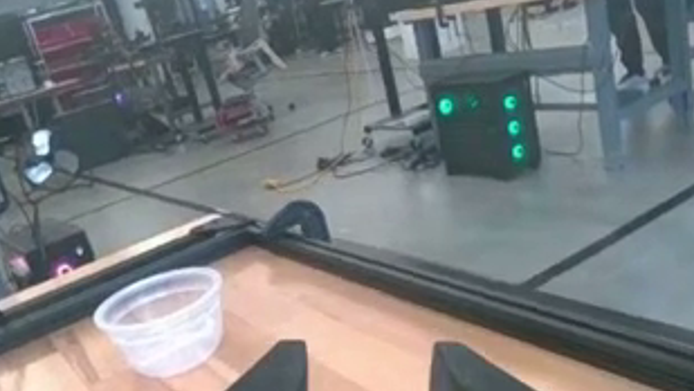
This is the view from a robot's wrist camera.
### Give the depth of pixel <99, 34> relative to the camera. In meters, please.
4.65 metres.

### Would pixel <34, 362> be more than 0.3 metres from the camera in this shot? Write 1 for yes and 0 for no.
1

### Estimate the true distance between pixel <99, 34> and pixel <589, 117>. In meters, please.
2.99 metres.

